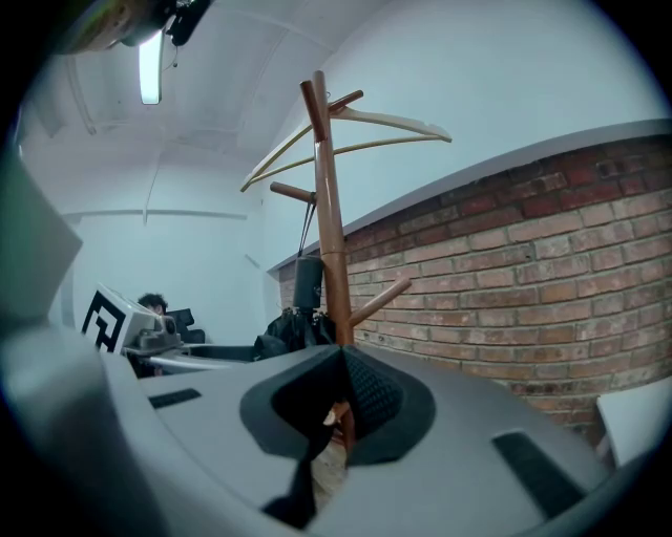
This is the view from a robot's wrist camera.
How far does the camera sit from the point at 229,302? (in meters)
About 1.485 m
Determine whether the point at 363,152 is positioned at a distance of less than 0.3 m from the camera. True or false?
False
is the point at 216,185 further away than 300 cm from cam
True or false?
False
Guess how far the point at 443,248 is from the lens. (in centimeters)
About 47.5 cm
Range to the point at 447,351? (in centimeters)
About 44.8 cm
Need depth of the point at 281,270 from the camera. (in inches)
About 67.4 in
